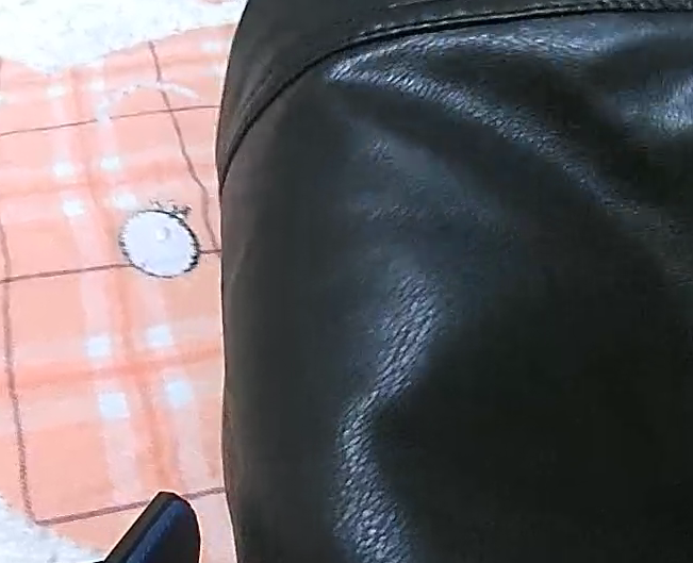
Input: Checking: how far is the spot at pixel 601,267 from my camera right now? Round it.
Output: About 10 cm.
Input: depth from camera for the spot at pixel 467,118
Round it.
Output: About 11 cm.
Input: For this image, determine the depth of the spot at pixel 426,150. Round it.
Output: About 11 cm.
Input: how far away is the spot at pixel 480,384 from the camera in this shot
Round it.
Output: About 9 cm.
